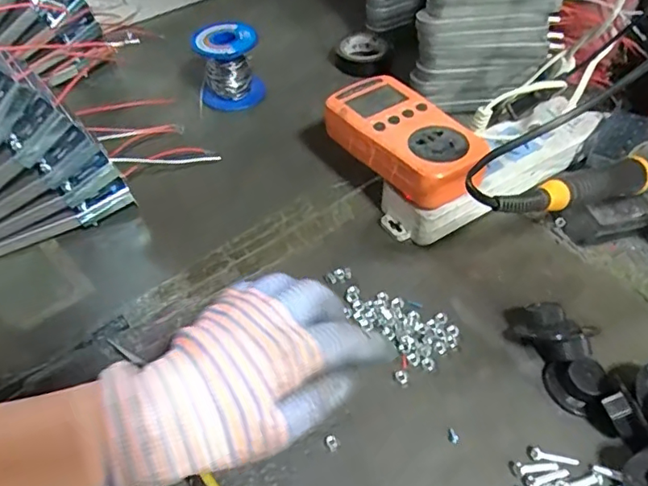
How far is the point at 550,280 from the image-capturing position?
38.3 cm

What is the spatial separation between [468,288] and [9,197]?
330 millimetres

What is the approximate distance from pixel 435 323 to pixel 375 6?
37.6cm

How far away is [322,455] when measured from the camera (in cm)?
30.3

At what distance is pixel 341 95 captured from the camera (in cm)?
42.9

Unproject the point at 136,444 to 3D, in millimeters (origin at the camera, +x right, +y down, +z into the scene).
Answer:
(-81, 88, 231)

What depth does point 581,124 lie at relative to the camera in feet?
1.482

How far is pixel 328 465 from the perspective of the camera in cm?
29.9

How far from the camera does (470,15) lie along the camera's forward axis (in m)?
0.452

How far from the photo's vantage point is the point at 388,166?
0.386 m

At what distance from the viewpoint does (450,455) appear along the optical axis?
302 mm

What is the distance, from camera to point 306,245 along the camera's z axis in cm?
40.9

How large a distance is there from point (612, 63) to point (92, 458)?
1.818ft

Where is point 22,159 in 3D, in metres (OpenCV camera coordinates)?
(-0.202, -0.056, 0.356)

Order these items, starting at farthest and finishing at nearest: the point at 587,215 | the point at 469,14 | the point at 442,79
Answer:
the point at 442,79 → the point at 469,14 → the point at 587,215

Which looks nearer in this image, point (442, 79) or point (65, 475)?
point (65, 475)

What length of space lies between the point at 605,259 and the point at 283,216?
24.4cm

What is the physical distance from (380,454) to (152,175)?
29.8 cm

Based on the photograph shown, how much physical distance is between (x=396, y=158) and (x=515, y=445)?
197 millimetres

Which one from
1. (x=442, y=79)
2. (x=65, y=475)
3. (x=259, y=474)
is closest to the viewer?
(x=65, y=475)

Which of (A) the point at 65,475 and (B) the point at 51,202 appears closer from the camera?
(A) the point at 65,475

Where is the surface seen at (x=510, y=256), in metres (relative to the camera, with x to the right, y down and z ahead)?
(0.140, 0.010, 0.401)
